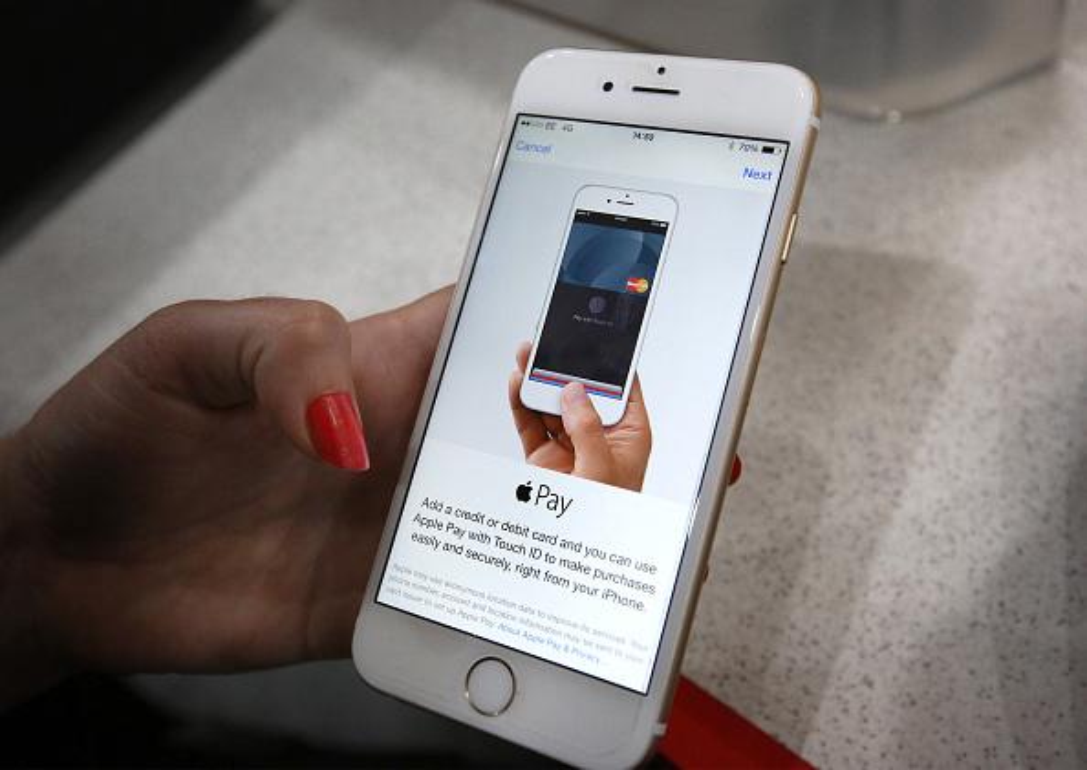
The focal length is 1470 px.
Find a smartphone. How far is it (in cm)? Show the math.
Location: (656, 357)
Edge pixels: (491, 730), (688, 61)
Apparent span = √((688 - 491)² + (730 - 61)²) = 697 px
Real span ≈ 13.3 cm
Depth = focal length × real span / apparent span = 1470 × 13.3 / 697 = 28.1 cm
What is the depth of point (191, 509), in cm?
30.6
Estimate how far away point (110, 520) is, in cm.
30.1
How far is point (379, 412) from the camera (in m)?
0.303
